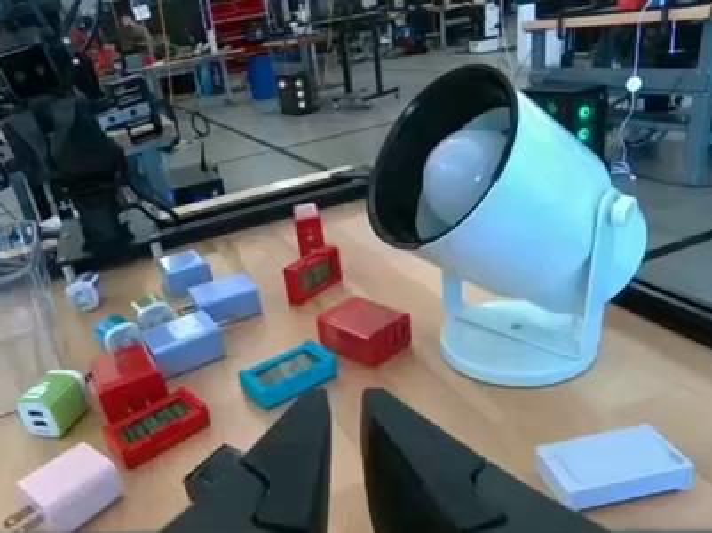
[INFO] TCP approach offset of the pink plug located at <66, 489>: 0.165 m
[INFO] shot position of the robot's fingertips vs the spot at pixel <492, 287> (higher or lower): lower
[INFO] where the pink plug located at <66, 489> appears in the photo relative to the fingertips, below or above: below
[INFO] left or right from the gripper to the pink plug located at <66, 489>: left
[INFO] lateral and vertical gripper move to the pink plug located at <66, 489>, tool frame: 0.136 m left / 0.142 m down
